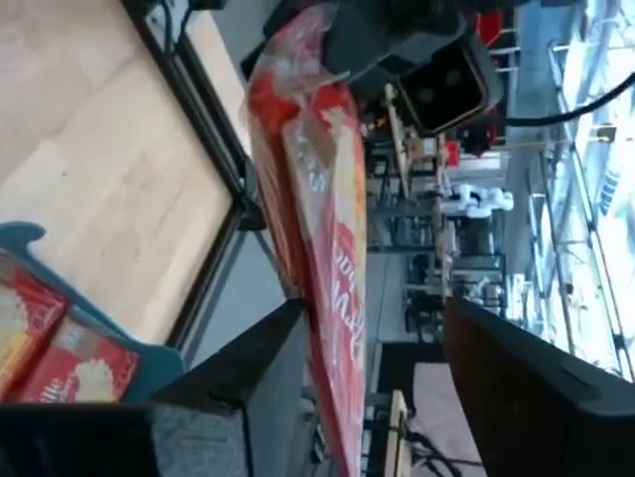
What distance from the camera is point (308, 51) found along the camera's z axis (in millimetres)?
150

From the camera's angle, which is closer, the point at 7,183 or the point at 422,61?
the point at 422,61

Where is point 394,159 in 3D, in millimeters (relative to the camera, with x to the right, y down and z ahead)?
(675, -684, 3720)

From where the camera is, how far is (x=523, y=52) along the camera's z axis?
14.813 ft

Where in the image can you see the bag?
(332, 252)

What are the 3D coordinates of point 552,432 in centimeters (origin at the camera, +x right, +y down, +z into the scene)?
(3.4, 2.8, 6.1)

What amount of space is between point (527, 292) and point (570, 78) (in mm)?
2300

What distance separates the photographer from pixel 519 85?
4704 mm

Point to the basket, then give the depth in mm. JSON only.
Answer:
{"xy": [155, 367], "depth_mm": 464}

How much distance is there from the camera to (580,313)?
13.368 feet

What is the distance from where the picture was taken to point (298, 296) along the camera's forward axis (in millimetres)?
113

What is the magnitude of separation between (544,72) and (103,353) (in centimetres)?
532.3

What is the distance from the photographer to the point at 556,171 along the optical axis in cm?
465.4

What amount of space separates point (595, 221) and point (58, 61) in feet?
16.13

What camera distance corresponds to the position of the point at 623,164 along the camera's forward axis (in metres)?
4.17

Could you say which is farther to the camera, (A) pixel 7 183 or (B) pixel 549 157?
(B) pixel 549 157

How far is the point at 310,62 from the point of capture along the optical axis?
5.77 inches

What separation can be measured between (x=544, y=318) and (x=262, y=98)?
491.9 centimetres

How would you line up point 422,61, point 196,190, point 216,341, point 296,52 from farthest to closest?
point 216,341, point 196,190, point 422,61, point 296,52
